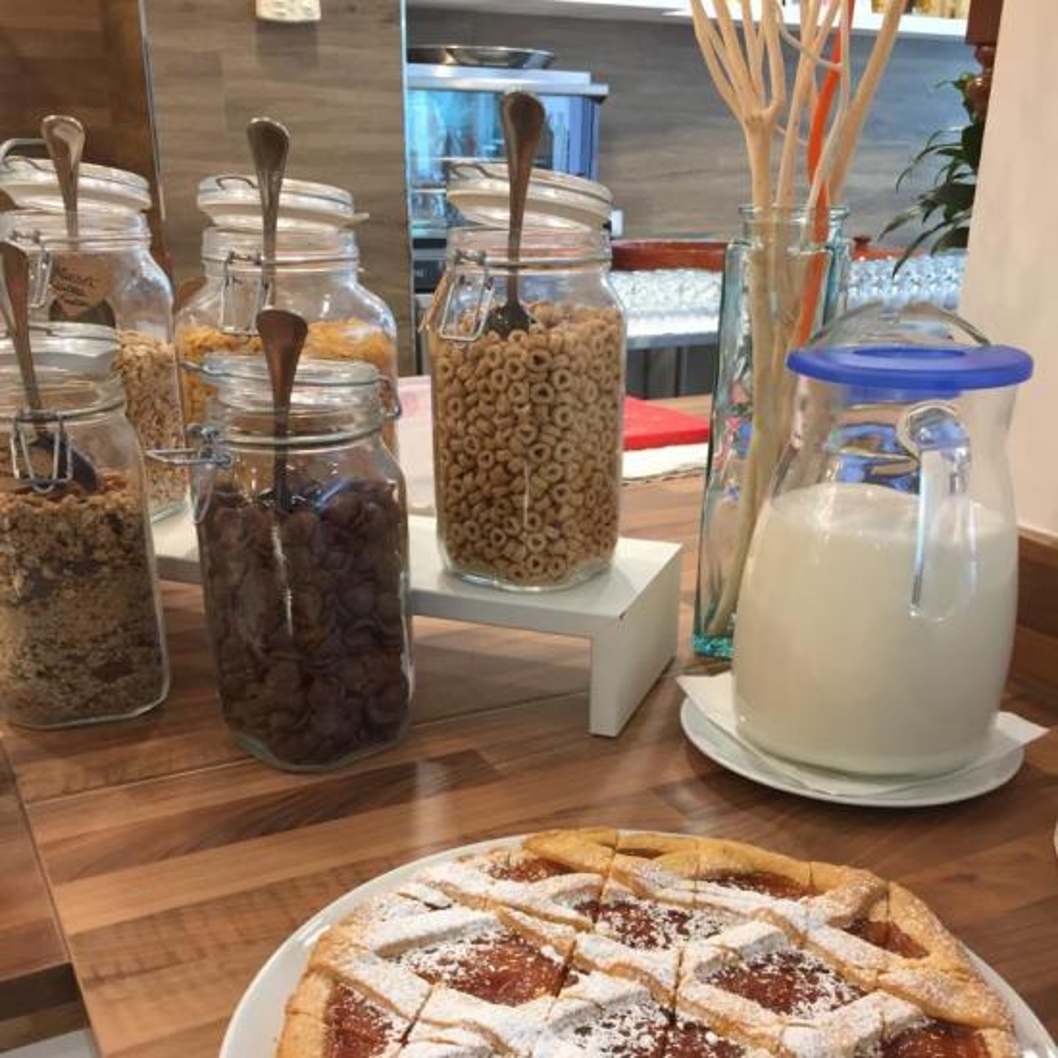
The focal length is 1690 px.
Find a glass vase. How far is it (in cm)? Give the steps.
Location: (756, 389)
Endpoints: (699, 651), (795, 212)
Apparent size = √((795 - 699)² + (651 - 212)²) = 449 px
True size ≈ 26.5 cm
Depth = focal length · true size / apparent size = 1690 · 26.5 / 449 = 99.7 cm
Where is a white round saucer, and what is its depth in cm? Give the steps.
Location: (891, 799)
Endpoints: (687, 737), (1003, 783)
Apparent size = √((1003 - 687)² + (783 - 737)²) = 319 px
True size ≈ 17.2 cm
Depth = focal length · true size / apparent size = 1690 · 17.2 / 319 = 91.1 cm
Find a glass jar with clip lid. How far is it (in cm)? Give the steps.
Location: (302, 562)
Endpoints: (260, 358), (326, 766)
Apparent size = √((326 - 260)² + (766 - 358)²) = 413 px
True size ≈ 22.0 cm
Depth = focal length · true size / apparent size = 1690 · 22.0 / 413 = 90.0 cm
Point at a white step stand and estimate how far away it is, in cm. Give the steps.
Location: (574, 612)
Endpoints: (154, 535), (674, 635)
Apparent size = √((674 - 154)² + (635 - 535)²) = 530 px
True size ≈ 31.0 cm
Depth = focal length · true size / apparent size = 1690 · 31.0 / 530 = 98.8 cm
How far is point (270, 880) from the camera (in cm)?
83.3
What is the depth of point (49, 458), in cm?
92.6
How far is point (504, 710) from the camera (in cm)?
99.9
